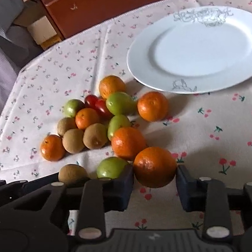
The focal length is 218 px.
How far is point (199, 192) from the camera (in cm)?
9.7
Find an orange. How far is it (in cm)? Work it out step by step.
Pixel: (155, 166)
Edge pixels: (154, 146), (154, 188)
Apparent size = 188 − 146 = 42 px
Real size ≈ 2.7 cm
Distance from the camera = focal length × real size ÷ apparent size = 218 × 2.7 ÷ 42 = 14.0 cm
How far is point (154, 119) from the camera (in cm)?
22.1
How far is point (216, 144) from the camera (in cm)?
18.9
